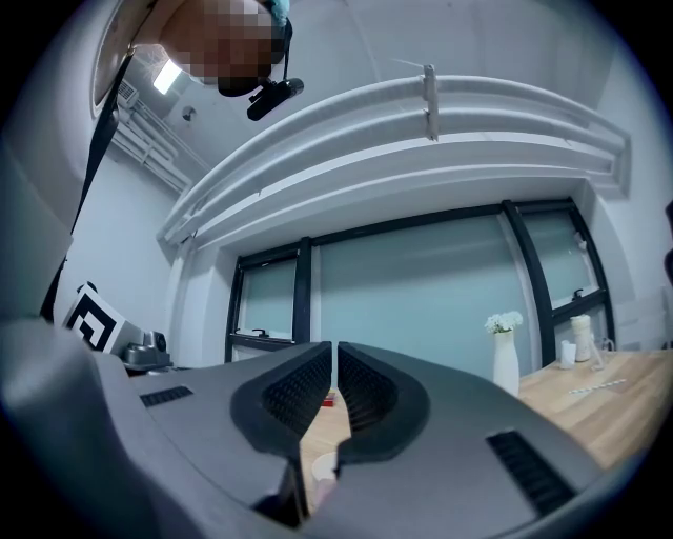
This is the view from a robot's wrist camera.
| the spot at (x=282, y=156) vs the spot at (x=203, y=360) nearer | spot at (x=282, y=156) |
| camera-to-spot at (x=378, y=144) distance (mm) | 753 |
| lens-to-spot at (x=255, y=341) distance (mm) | 1188 |
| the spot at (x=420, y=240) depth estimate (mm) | 1051 |
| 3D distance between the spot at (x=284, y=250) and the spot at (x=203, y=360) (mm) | 1241 |
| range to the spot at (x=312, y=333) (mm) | 1091 |
